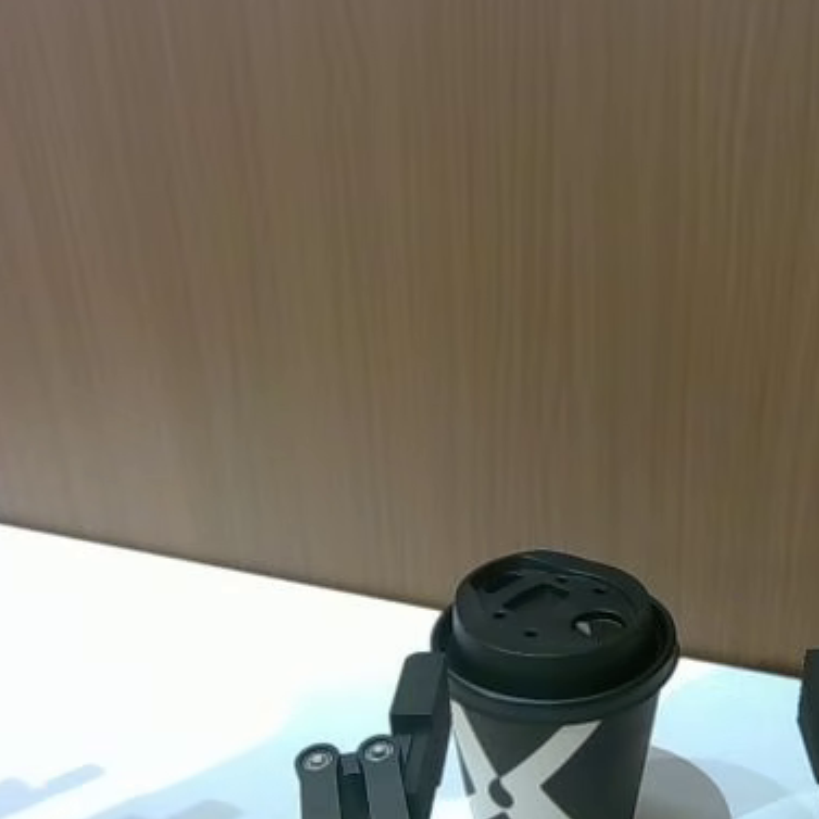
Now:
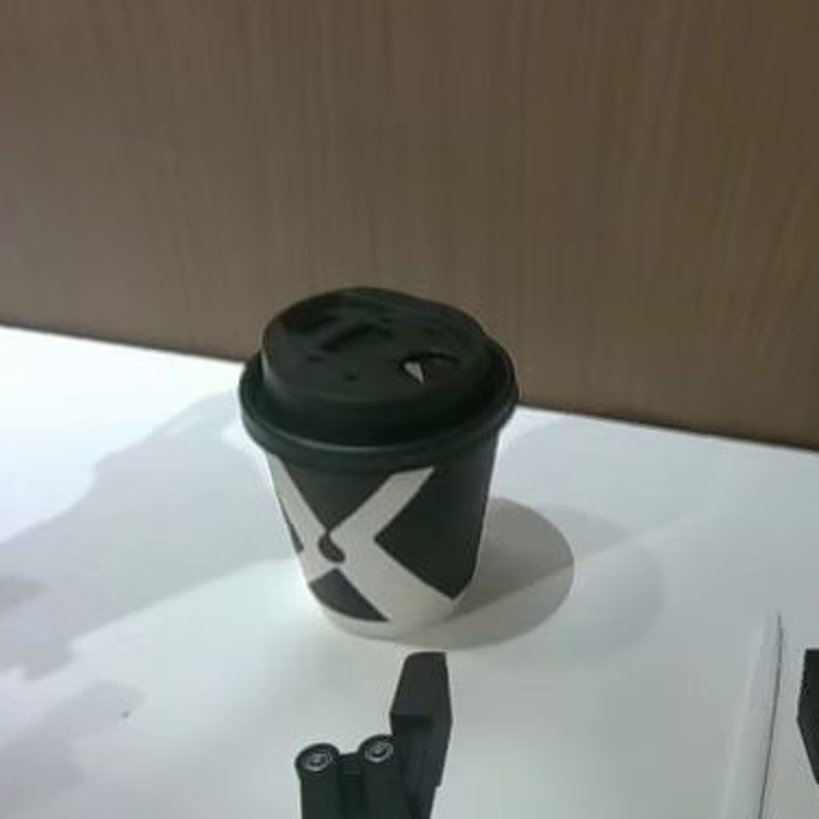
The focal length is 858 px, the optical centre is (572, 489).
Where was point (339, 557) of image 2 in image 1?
[508, 802]
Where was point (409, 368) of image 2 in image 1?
[581, 626]
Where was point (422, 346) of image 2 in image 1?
[593, 606]
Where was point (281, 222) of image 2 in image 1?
[467, 487]
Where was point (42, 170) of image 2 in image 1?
[278, 445]
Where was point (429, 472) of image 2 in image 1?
[595, 725]
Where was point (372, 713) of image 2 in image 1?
out of view
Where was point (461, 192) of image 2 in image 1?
[626, 462]
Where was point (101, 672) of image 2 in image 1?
out of view
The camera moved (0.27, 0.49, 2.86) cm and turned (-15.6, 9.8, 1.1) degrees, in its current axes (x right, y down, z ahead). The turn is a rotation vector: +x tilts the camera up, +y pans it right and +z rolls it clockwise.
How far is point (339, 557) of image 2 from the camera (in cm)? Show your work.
Match in image 1: (508, 802)
Lens distortion: small
Corrected for the turn = (508, 802) rotated by (15.6, -9.8, -1.1) degrees = (368, 562)
Disparity in x = 368 − 339 = 29 px
Pixels from centre = 368 − 572 = -204 px
Depth = (focal length × move right − pixels from centre × move ahead) / disparity = (858 × 0.27 − (-204) × 2.86) / 29 = (231.66 − (-583.44)) / 29 = 815.1 / 29 = 28.1 cm
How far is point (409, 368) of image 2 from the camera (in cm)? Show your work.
Match in image 1: (581, 626)
Lens distortion: small
Corrected for the turn = (581, 626) rotated by (15.6, -9.8, -1.1) degrees = (433, 392)
Disparity in x = 433 − 409 = 24 px
Pixels from centre = 433 − 572 = -139 px
Depth = (focal length × move right − pixels from centre × move ahead) / disparity = (858 × 0.27 − (-139) × 2.86) / 24 = (231.66 − (-397.54)) / 24 = 629.2 / 24 = 26.2 cm
